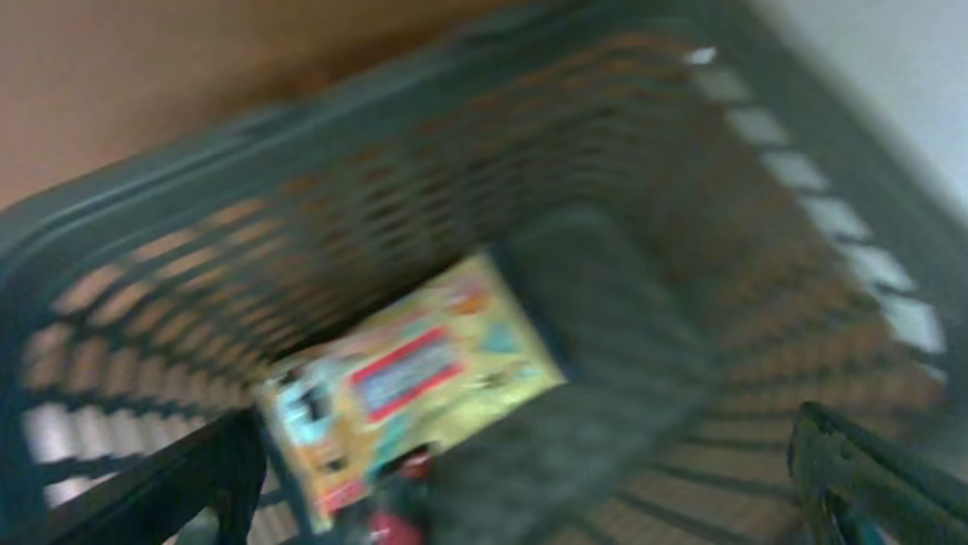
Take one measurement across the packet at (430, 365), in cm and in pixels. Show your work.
True size: about 21.7 cm
Edges: (286, 456), (522, 309)
Size in pixels = sqrt((522 - 286)^2 + (456 - 309)^2) = 278 px
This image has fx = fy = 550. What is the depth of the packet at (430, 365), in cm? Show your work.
Distance from the camera = focal length * true size / size in pixels = 550 * 21.7 / 278 = 42.9 cm
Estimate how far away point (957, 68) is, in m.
0.393
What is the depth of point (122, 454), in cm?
29.4
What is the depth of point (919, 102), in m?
0.426
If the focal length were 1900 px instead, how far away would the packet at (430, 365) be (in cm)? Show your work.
Distance from the camera = focal length * true size / size in pixels = 1900 * 21.7 / 278 = 148.3 cm
